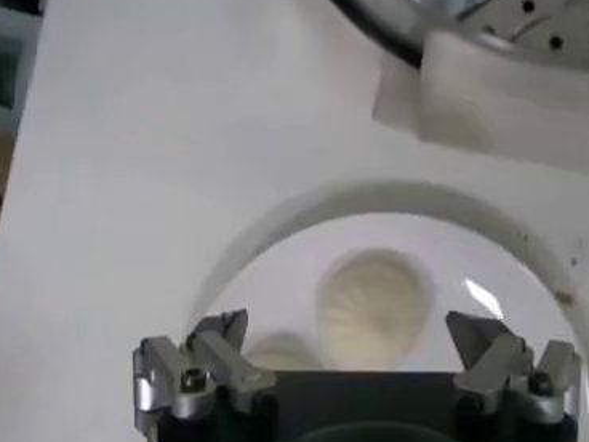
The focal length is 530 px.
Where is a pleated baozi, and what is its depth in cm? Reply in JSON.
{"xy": [372, 306], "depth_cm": 40.3}
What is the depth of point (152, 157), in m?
0.41
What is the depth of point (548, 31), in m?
0.27
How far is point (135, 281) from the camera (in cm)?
41.0
